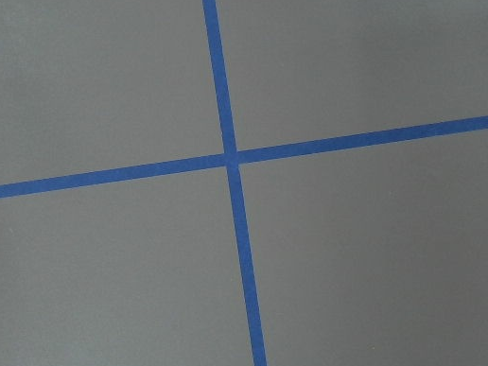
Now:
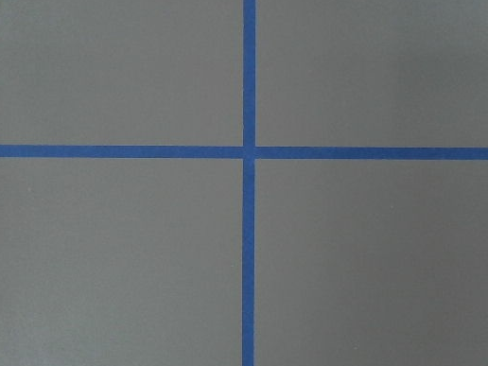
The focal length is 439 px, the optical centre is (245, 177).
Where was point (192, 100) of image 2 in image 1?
[165, 113]
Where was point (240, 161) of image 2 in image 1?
[224, 169]
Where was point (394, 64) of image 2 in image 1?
[369, 44]
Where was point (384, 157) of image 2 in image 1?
[374, 142]
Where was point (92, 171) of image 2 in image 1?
[72, 202]
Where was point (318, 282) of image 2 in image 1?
[324, 283]
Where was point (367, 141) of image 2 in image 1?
[353, 128]
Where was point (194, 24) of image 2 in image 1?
[155, 34]
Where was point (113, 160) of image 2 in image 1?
[93, 187]
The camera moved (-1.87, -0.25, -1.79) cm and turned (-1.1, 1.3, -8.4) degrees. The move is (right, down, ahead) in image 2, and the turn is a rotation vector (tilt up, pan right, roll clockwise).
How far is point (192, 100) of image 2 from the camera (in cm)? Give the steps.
In image 1: (165, 113)
Lens distortion: small
With the camera's turn undone = (165, 113) rotated by (1.1, -1.3, 8.4) degrees = (165, 92)
Parallax in x = 165 - 192 = -27 px
Pixels from centre = 165 - 245 = -80 px
Depth = (focal length * move right - pixels from centre * move ahead) / parallax = (439 * (-1.87) - (-80) * (-1.79)) / (-27) = (-820.93 - 143.2) / (-27) = -964.13 / (-27) = 35.7 cm
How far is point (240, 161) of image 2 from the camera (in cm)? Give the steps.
In image 1: (224, 169)
Lens distortion: small
With the camera's turn undone = (224, 169) rotated by (1.1, -1.3, 8.4) degrees = (216, 157)
Parallax in x = 216 - 240 = -24 px
Pixels from centre = 216 - 245 = -29 px
Depth = (focal length * move right - pixels from centre * move ahead) / parallax = (439 * (-1.87) - (-29) * (-1.79)) / (-24) = (-820.93 - 51.91) / (-24) = -872.84 / (-24) = 36.4 cm
